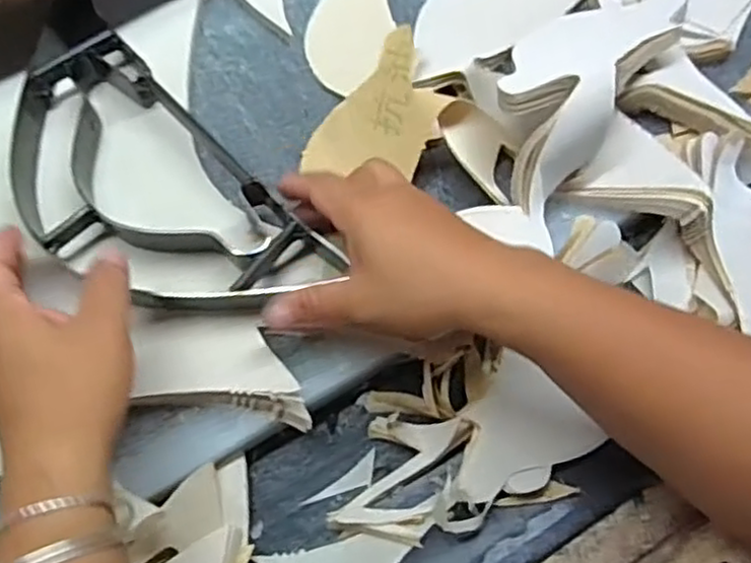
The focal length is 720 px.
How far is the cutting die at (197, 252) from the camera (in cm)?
43.1
